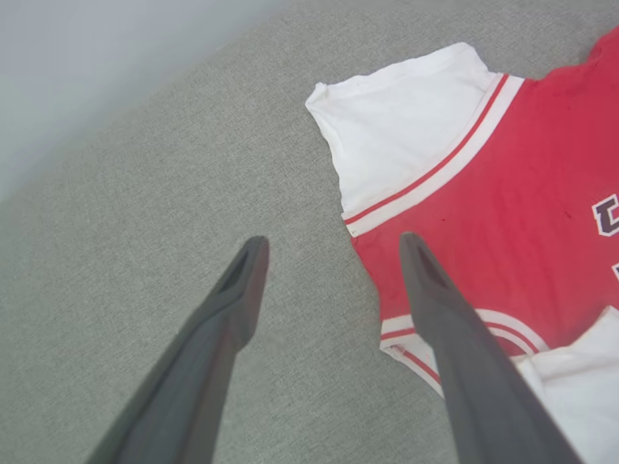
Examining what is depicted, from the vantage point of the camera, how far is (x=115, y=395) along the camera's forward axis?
0.259m

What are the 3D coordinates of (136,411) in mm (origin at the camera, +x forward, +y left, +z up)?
(63, 31, -32)

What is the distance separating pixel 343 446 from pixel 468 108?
0.250 meters

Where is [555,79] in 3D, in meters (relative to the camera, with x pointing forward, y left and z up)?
(0.224, -0.187, 0.117)

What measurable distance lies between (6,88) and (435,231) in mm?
536

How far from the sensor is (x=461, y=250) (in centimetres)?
21.2

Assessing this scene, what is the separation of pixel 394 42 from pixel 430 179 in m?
0.135

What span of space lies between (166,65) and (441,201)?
459mm

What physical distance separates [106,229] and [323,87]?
22.1 centimetres

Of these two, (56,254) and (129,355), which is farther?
(56,254)

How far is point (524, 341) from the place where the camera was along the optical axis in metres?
0.190

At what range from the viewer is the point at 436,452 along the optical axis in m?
0.198

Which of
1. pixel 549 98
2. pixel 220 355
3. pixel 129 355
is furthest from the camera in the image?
pixel 129 355

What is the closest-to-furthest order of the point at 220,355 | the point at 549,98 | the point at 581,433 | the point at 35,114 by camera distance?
the point at 220,355
the point at 581,433
the point at 549,98
the point at 35,114

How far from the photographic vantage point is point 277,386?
0.228m

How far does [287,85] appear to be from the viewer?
291mm

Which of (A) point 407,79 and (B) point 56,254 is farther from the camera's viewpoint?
(B) point 56,254

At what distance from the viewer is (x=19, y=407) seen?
0.286m

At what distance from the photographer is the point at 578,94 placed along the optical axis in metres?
0.216

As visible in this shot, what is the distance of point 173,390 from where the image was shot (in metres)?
0.066

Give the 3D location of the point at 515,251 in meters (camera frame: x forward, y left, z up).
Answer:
(0.203, -0.136, -0.013)

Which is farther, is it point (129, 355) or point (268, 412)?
point (129, 355)

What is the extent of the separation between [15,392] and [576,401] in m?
0.411
